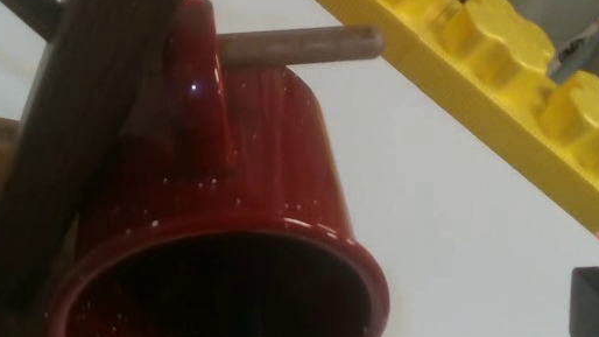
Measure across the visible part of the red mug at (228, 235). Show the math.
Physical span: about 9.3 cm
Endpoints: (103, 173), (387, 314)
Span in the image = sqrt((387 - 103)^2 + (314 - 173)^2) = 317 px
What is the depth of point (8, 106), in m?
0.333
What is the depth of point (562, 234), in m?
0.506
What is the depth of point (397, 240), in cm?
41.3
